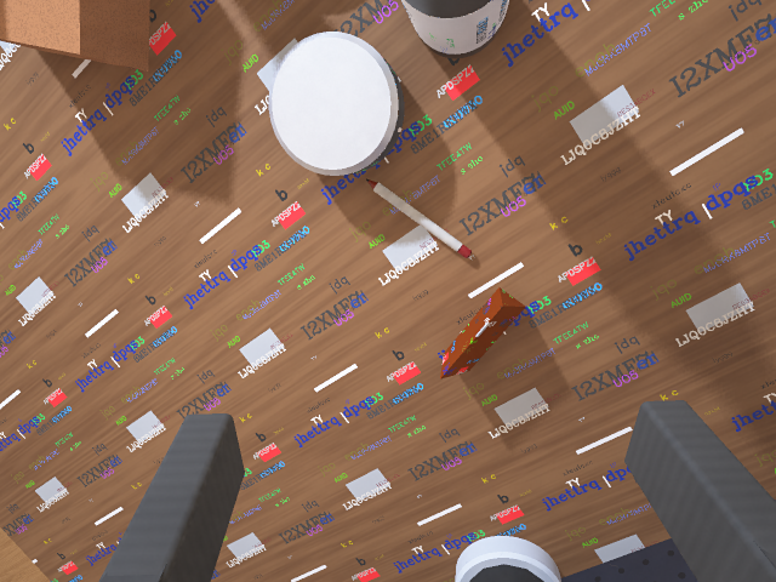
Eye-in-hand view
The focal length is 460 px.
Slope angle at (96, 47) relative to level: 90°
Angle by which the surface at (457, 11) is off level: 89°
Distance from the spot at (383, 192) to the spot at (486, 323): 11.5 centimetres
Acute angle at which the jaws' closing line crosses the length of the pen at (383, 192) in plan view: 36°
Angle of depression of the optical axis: 71°
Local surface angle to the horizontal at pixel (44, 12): 0°
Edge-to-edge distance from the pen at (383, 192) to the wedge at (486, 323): 3.2 centimetres
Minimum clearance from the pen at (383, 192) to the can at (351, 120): 0.6 centimetres
